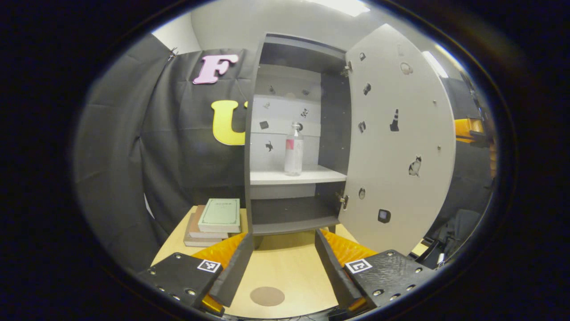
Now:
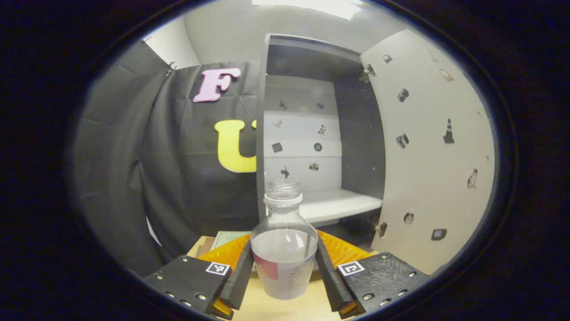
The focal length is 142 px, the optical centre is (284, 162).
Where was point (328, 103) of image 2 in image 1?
[313, 91]
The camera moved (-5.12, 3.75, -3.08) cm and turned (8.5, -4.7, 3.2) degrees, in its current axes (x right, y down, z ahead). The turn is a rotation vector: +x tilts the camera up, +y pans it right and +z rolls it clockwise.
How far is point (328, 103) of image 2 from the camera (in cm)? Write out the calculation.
Same point in image 1: (313, 91)
Lens distortion: too large to triangulate
Estimated depth ≈ 64.9 cm
